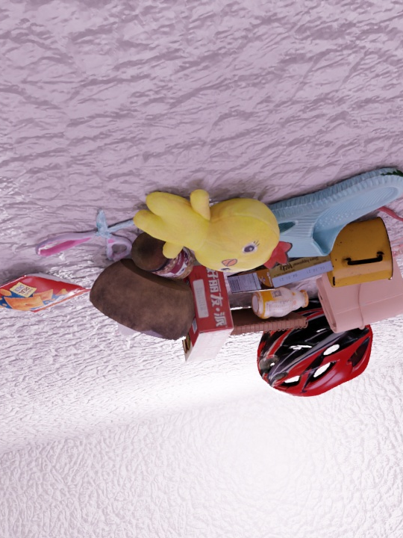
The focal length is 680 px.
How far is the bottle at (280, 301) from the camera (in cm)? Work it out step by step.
Edges: (251, 307), (308, 297)
Physical size ≈ 11.5 cm
Apparent size = √((308 − 251)² + (307 − 297)²) = 58 px
Depth = focal length × physical size ÷ apparent size = 680 × 11.5 ÷ 58 = 134.8 cm
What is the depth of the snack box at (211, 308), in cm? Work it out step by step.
Edges: (201, 265), (194, 361)
Physical size ≈ 16.6 cm
Apparent size = √((201 − 194)² + (361 − 265)²) = 96 px
Depth = focal length × physical size ÷ apparent size = 680 × 16.6 ÷ 96 = 117.6 cm
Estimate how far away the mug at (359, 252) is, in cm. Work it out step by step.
Edges: (360, 220), (360, 283)
Physical size ≈ 9.8 cm
Apparent size = 283 − 220 = 63 px
Depth = focal length × physical size ÷ apparent size = 680 × 9.8 ÷ 63 = 105.8 cm
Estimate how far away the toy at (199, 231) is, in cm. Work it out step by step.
Edges: (133, 217), (279, 242)
Physical size ≈ 19.2 cm
Apparent size = √((279 − 133)² + (242 − 217)²) = 148 px
Depth = focal length × physical size ÷ apparent size = 680 × 19.2 ÷ 148 = 88.2 cm
